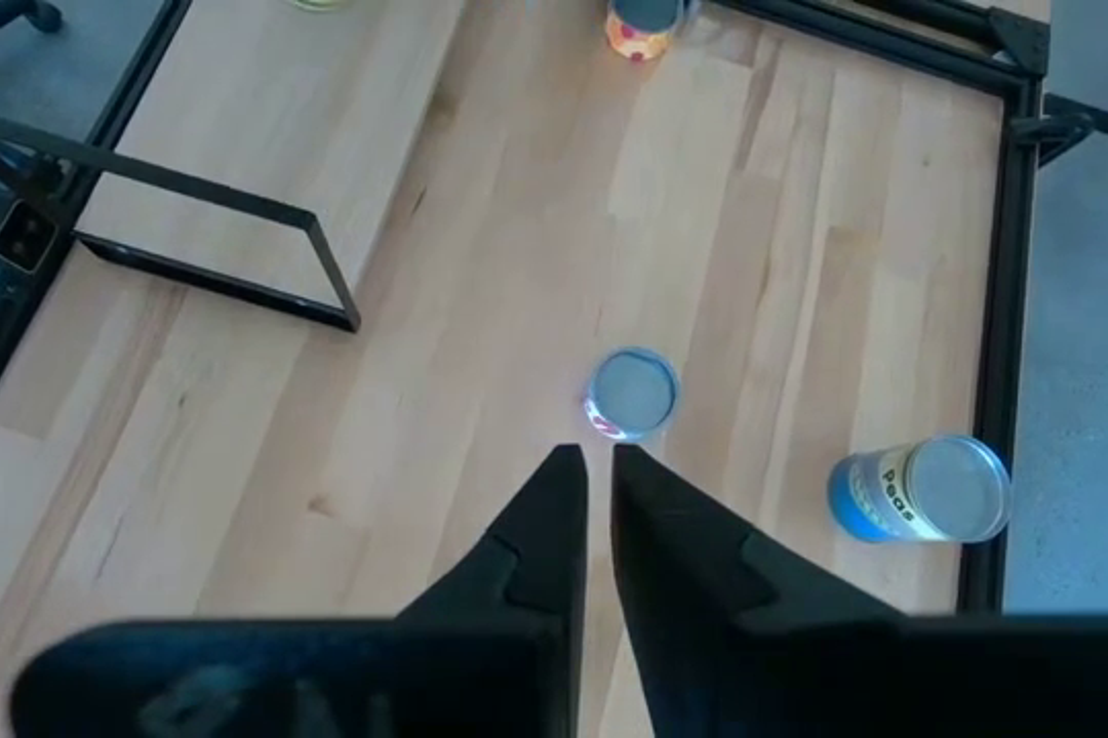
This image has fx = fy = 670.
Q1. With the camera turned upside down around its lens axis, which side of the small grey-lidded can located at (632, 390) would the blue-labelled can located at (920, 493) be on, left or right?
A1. Left

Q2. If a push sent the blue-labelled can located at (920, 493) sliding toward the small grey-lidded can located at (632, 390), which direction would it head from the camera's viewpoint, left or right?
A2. Left

